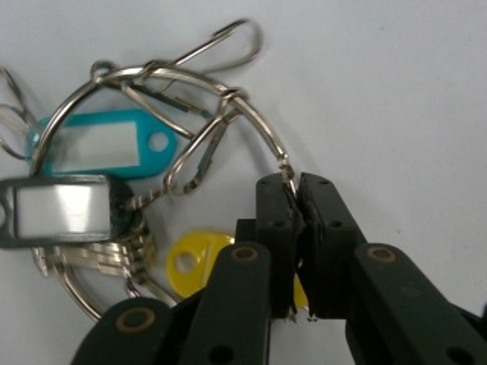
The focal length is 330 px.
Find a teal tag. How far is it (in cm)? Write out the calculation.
Location: (102, 143)
Endpoints: (52, 144), (175, 144)
Size in the image = 175 - 52 = 123 px
Actual size ≈ 4.0 cm
Distance = focal length × actual size / size in the image = 330 × 4.0 / 123 = 10.7 cm
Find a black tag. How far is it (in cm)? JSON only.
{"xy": [57, 209], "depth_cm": 9.2}
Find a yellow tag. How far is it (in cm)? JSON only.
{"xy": [197, 263], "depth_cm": 10.9}
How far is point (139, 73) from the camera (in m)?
0.106
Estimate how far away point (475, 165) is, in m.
0.112
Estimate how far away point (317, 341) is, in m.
0.115
